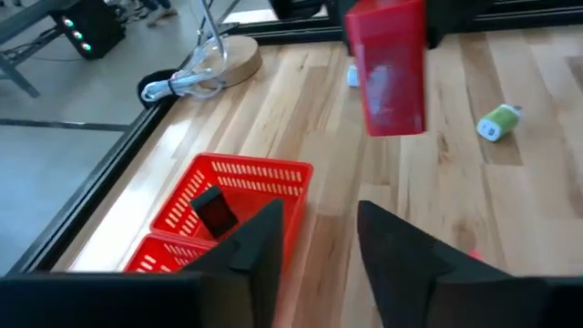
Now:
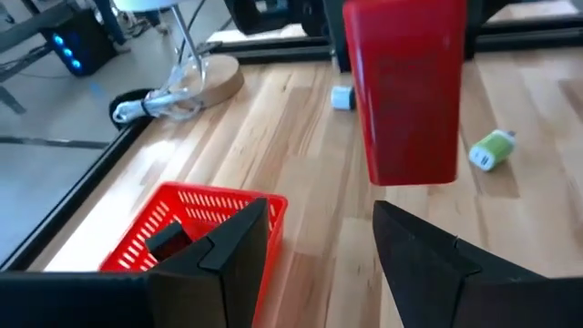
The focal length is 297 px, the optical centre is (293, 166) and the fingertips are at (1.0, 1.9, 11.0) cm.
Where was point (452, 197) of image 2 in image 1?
[460, 165]
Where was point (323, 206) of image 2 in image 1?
[343, 174]
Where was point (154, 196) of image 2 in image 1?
[191, 165]
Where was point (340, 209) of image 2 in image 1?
[357, 176]
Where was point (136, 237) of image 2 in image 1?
[178, 201]
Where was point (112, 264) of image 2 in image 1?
[160, 224]
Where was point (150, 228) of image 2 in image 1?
[190, 193]
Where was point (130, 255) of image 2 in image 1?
[174, 215]
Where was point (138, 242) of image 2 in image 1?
[181, 205]
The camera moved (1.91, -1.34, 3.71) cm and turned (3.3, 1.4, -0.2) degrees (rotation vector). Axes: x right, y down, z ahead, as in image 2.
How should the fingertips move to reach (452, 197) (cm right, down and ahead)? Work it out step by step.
Same point in image 1: (460, 165)
Lens distortion: small
Corrected for the turn = (460, 165) rotated by (-3.3, -1.4, 0.2) degrees = (451, 183)
Disparity in y = 183 − 197 = -14 px
Pixels from centre = 183 − 166 = 17 px
Depth = (focal length × move down − pixels from centre × move ahead) / disparity = (297 × (-1.34) − 17 × 3.71) / (-14) = (-397.98 − 63.07) / (-14) = -461.05 / (-14) = 32.9 cm
Right of the camera ≈ 17.8 cm
Down from the camera ≈ 3.4 cm
Offset = (right, down, depth) − fingertips = (17.8, 3.4, 32.9) − (1.0, 1.9, 11.0) = (16.8, 1.5, 21.9) cm
Between the fingers? no
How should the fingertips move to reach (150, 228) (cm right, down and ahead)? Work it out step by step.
Same point in image 1: (190, 193)
Lens distortion: small
Corrected for the turn = (190, 193) rotated by (-3.3, -1.4, 0.2) degrees = (181, 210)
Disparity in x = 181 − 150 = 31 px
Pixels from centre = 181 − 293 = -112 px
Depth = (focal length × move right − pixels from centre × move ahead) / disparity = (297 × 1.91 − (-112) × 3.71) / 31 = (567.27 − (-415.52)) / 31 = 982.79 / 31 = 31.7 cm
Right of the camera = (x − centre x) × depth / focal length = (150 − 293) × 31.7 / 297 = -15.3 cm
Down from the camera = (y − centre y) × depth / focal length = (228 − 166) × 31.7 / 297 = 6.6 cm
Offset = (right, down, depth) − fingertips = (-15.3, 6.6, 31.7) − (1.0, 1.9, 11.0) = (-16.3, 4.7, 20.7) cm
Between the fingers? no
